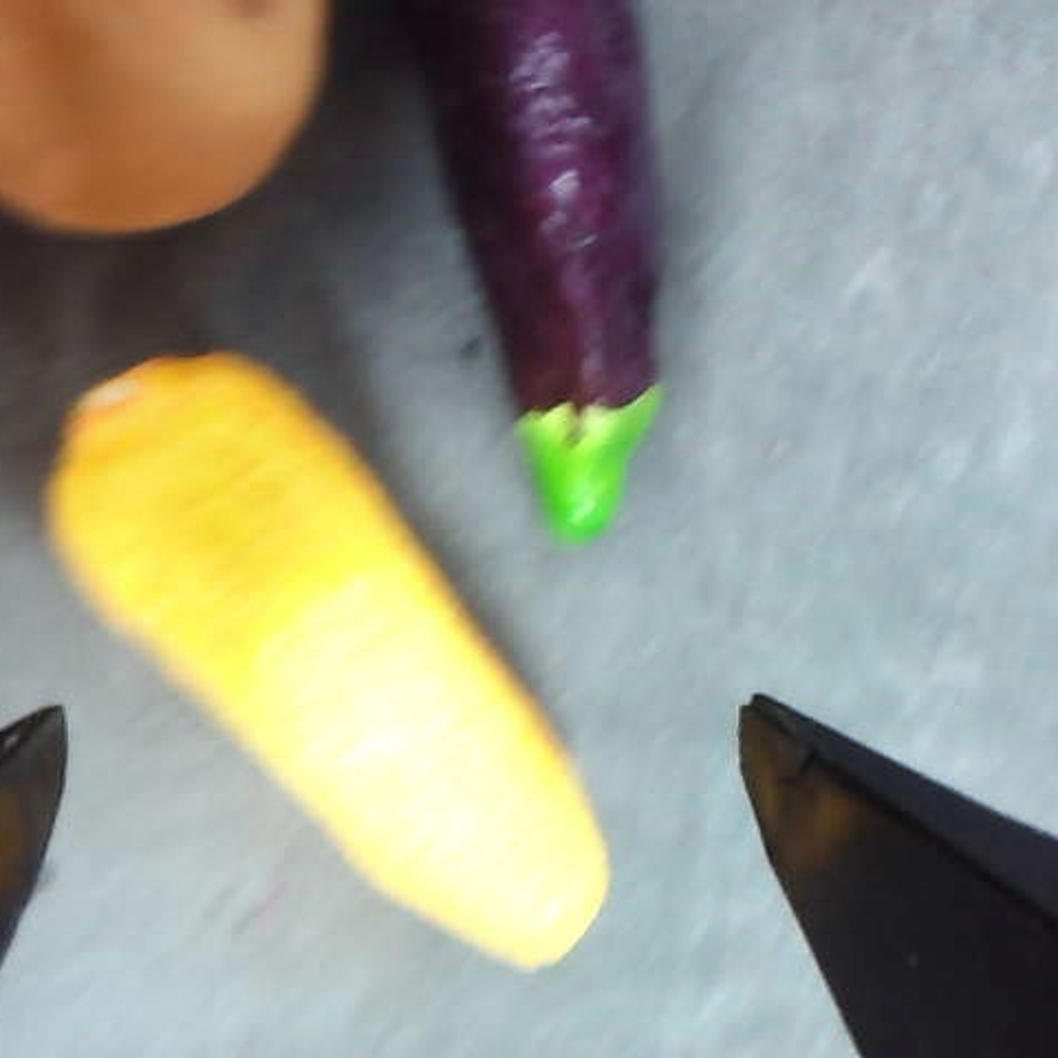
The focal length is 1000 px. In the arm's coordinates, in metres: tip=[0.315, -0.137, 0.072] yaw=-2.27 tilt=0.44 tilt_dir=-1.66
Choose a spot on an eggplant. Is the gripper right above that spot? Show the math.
Eggplant: at (538, 93)
Going straight down, the gripper lands at: (355, 692)
Gap right in the picture ≈ 0.033 m
Gap up in the picture ≈ 0.093 m
Picture right, in the arm's axes = (cos(yaw), sin(yaw)) = (cos(-2.27), sin(-2.27)) = (-0.644, -0.765)
Picture up, in the arm's axes = (-sin(yaw), cos(yaw)) = (0.765, -0.644)
Move = gap right × picture right + gap up × picture up = 0.033 × (-0.644, -0.765) + 0.093 × (0.765, -0.644) = (0.050, -0.085) m
Target = tip + move = (0.315, -0.137) + (0.050, -0.085) = (0.365, -0.222) m
Distance to move = √(0.050² + (-0.085)²) = 0.099 m
Lined up (within 0.02 m)? 0.099 ≥ 0.02, so no
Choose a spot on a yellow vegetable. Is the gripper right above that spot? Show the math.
Yellow vegetable: at (230, 534)
Going straight down, the gripper lands at: (355, 692)
Gap right in the picture ≈ -0.018 m
Gap up in the picture ≈ 0.025 m
Picture right, in the arm's axes = (cos(yaw), sin(yaw)) = (cos(-2.27), sin(-2.27)) = (-0.644, -0.765)
Picture up, in the arm's axes = (-sin(yaw), cos(yaw)) = (0.765, -0.644)
Move = gap right × picture right + gap up × picture up = -0.018 × (-0.644, -0.765) + 0.025 × (0.765, -0.644) = (0.031, -0.002) m
Target = tip + move = (0.315, -0.137) + (0.031, -0.002) = (0.346, -0.139) m
Distance to move = √(0.031² + (-0.002)²) = 0.031 m
Lined up (within 0.02 m)? 0.031 ≥ 0.02, so no
